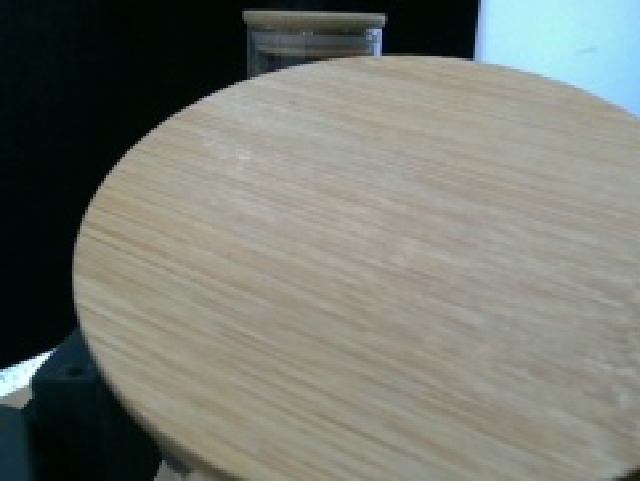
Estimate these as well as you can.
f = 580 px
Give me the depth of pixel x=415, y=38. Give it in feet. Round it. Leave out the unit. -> 5
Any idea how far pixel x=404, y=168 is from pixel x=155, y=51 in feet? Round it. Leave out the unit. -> 4
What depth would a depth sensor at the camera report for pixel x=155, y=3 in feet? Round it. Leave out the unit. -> 4
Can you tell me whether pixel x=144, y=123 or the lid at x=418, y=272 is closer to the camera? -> lid at x=418, y=272
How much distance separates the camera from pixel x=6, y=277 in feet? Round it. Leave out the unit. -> 4
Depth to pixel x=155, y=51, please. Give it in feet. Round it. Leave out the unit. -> 4
